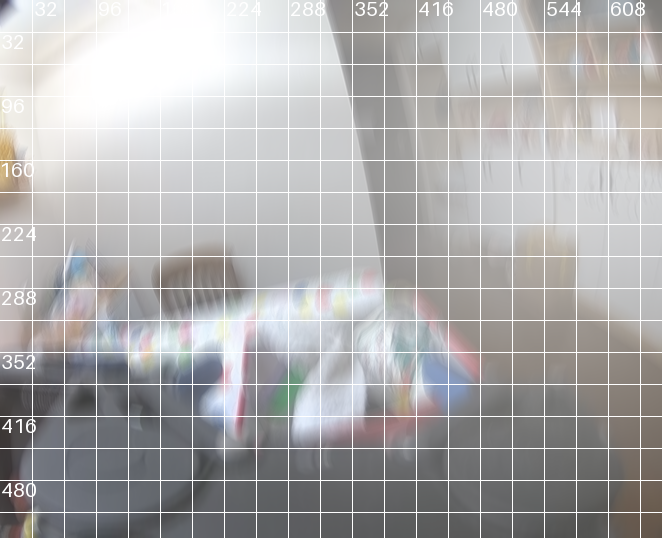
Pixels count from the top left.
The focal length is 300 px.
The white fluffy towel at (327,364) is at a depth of 13.7 inches.
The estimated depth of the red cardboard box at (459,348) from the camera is 13.4 inches.
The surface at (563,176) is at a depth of 53.8 inches.
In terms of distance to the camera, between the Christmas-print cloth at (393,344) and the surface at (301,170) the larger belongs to the surface at (301,170).
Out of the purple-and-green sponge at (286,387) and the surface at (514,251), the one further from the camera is the surface at (514,251).
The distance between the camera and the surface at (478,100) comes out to 83.9 inches.
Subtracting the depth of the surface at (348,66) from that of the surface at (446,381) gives -96.1 inches.
